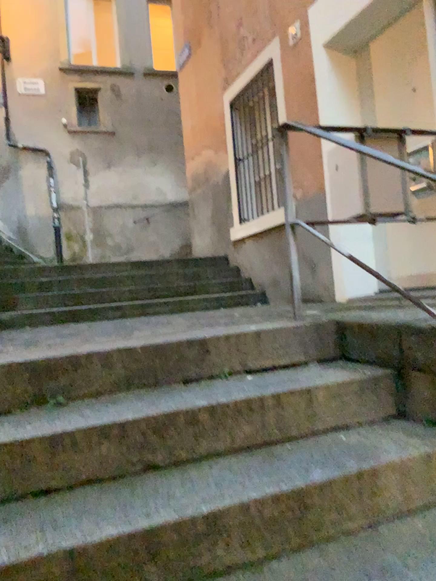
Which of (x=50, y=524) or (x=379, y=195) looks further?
(x=379, y=195)

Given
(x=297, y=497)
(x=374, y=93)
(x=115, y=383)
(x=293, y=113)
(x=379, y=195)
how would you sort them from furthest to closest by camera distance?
(x=293, y=113), (x=374, y=93), (x=379, y=195), (x=115, y=383), (x=297, y=497)

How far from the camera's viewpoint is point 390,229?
3648mm

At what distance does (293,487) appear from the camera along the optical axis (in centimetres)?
128

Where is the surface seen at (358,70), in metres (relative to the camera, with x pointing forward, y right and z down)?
(3.91, 1.15, -1.73)

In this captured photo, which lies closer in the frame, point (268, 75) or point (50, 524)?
point (50, 524)

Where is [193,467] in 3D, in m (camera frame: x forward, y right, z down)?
(1.45, -0.07, 0.55)

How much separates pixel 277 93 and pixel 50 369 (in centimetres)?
376

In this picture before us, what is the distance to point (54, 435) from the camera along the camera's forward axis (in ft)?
4.43

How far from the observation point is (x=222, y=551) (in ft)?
3.81

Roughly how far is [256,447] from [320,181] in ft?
10.5

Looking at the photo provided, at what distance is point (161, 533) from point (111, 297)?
12.7ft

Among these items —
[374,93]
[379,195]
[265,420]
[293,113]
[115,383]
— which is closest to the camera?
[265,420]

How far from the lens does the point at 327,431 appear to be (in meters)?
1.67

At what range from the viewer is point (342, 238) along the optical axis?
12.4 feet

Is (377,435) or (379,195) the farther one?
(379,195)

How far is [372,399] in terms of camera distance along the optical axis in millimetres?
1715

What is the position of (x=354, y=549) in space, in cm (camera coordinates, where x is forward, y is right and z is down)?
(127, 36, 70)

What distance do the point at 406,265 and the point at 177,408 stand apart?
2.68 m

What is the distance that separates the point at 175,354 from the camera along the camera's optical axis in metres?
1.78

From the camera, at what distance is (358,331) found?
198 cm

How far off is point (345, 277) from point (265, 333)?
1.91 m

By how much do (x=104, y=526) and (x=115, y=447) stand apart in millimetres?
295
